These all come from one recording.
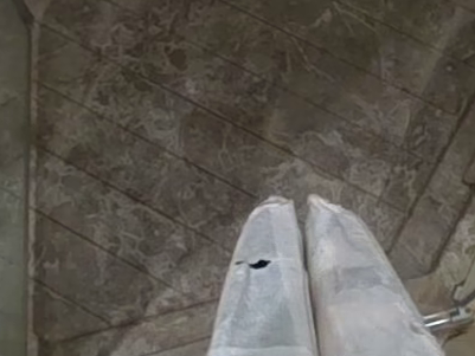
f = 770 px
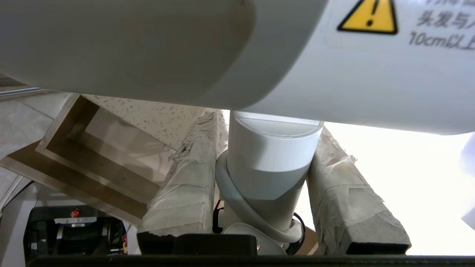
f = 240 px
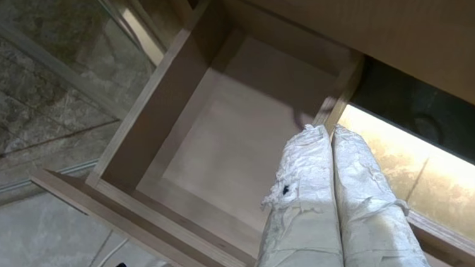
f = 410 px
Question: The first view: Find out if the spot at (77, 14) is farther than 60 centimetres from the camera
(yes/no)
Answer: yes

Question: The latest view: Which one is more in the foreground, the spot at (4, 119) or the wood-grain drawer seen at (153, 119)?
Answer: the wood-grain drawer seen at (153, 119)

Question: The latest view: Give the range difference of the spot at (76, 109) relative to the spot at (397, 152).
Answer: 38.9 centimetres

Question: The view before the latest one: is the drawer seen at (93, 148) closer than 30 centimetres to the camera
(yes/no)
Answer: no

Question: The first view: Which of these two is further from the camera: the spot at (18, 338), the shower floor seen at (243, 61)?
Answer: the shower floor seen at (243, 61)

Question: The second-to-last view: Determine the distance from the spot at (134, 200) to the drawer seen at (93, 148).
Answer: 21.5 centimetres

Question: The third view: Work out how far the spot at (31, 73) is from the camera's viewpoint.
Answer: 115.2 centimetres

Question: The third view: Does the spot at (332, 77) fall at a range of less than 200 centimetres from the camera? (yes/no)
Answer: yes

